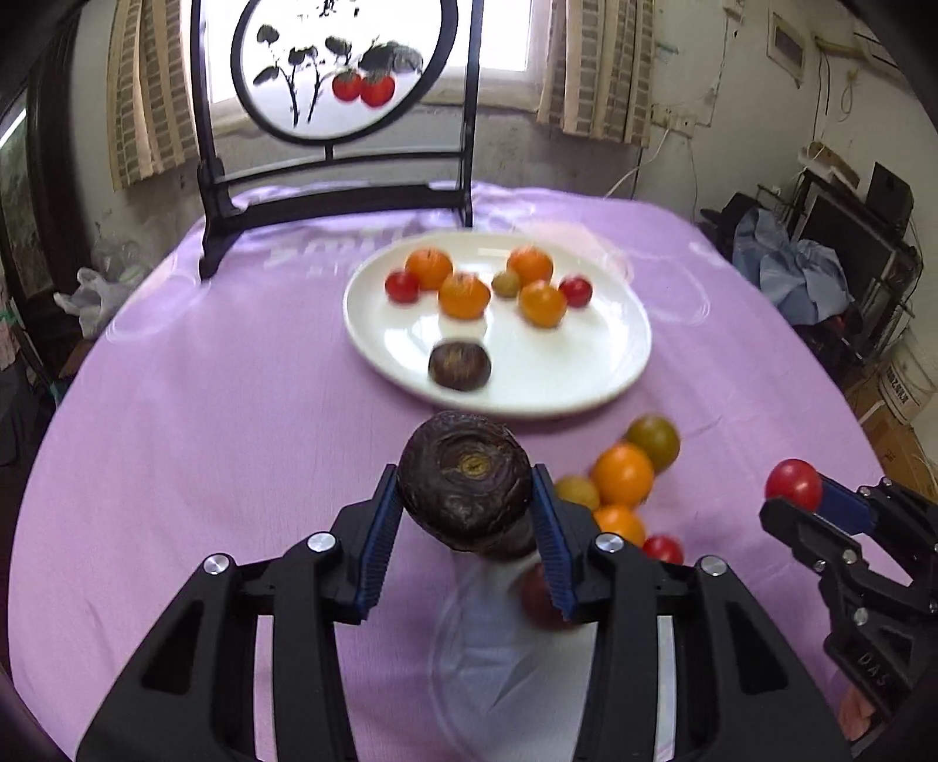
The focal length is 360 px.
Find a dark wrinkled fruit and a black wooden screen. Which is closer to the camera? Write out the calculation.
Dark wrinkled fruit: at (465, 479), depth ≈ 10.5 cm
Black wooden screen: at (335, 118), depth ≈ 31.6 cm
Compare the depths: 10.5 < 31.6
Closer: dark wrinkled fruit
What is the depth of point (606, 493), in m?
0.187
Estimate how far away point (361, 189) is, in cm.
39.9
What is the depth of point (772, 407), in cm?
25.6
